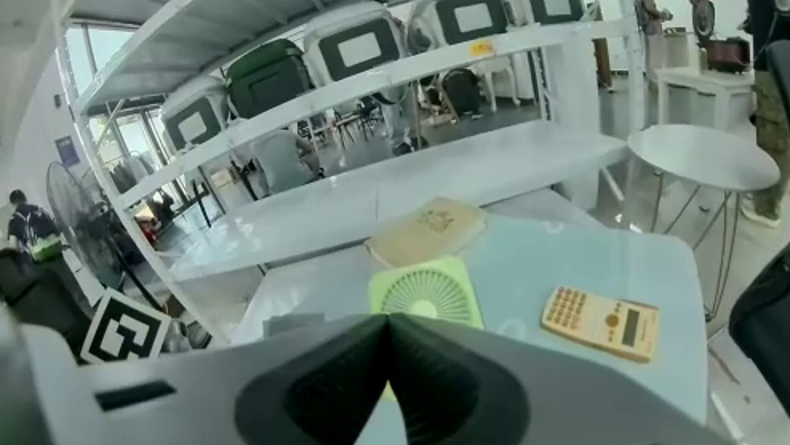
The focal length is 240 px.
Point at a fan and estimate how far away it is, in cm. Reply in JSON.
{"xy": [427, 292], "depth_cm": 29.0}
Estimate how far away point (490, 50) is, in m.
0.53
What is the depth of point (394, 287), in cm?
30.6
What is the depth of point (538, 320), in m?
0.28
